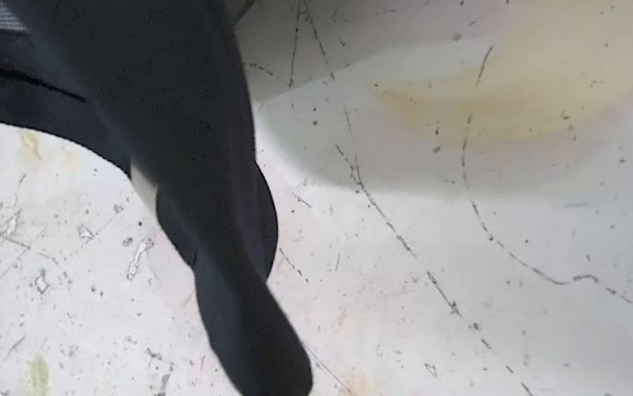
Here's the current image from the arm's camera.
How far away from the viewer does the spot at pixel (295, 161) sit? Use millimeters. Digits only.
277
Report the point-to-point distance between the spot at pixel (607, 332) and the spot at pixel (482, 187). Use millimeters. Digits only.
70
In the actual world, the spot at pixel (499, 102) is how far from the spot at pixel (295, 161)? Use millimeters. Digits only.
98
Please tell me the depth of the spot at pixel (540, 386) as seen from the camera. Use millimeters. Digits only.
220
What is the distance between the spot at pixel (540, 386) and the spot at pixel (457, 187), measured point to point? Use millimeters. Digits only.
81
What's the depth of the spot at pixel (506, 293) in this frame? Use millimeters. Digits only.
232
